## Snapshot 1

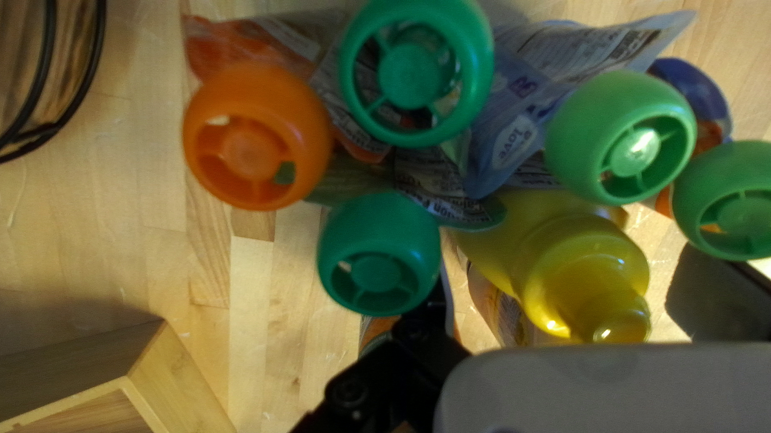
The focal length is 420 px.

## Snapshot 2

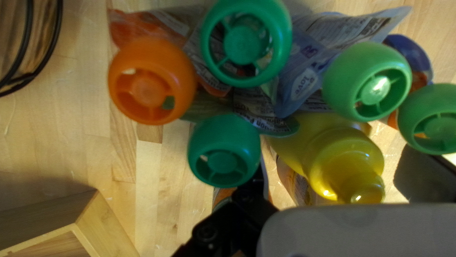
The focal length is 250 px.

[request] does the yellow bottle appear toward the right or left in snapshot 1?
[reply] Right.
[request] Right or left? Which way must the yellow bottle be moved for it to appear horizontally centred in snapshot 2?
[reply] Left.
